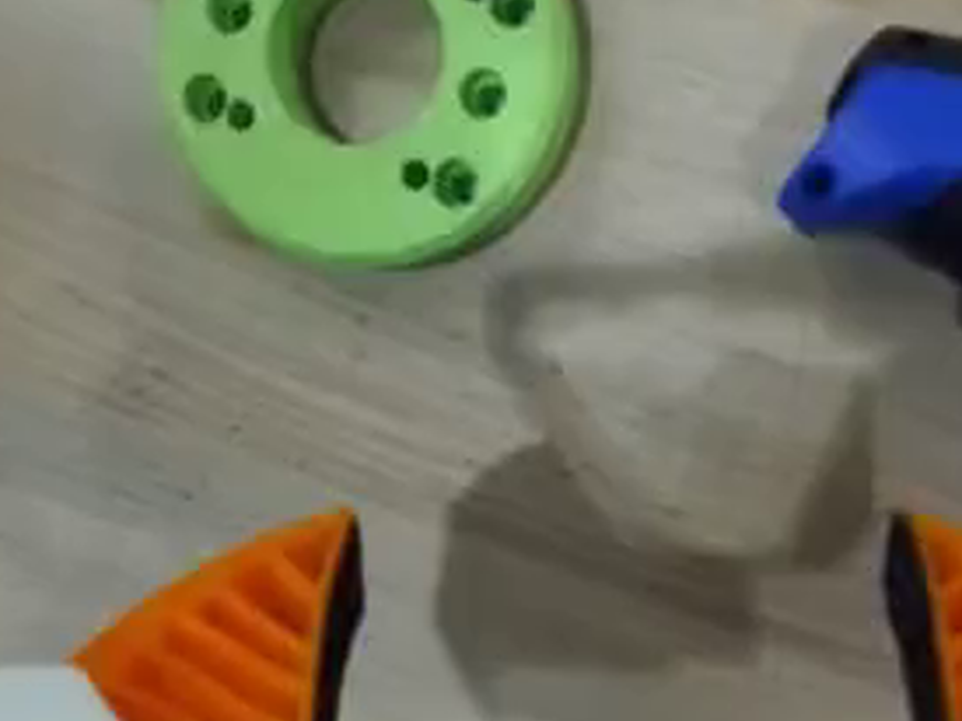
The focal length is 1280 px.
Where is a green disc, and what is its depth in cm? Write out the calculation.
Location: (393, 201)
Endpoints: (162, 68), (582, 68)
Span in the image = 582 - 162 = 420 px
Physical span: about 9.0 cm
Depth = focal length * physical span / span in the image = 1280 * 9.0 / 420 = 27.4 cm
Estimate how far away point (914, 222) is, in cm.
23.3
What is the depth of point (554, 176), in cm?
28.4
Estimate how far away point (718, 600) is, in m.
0.291
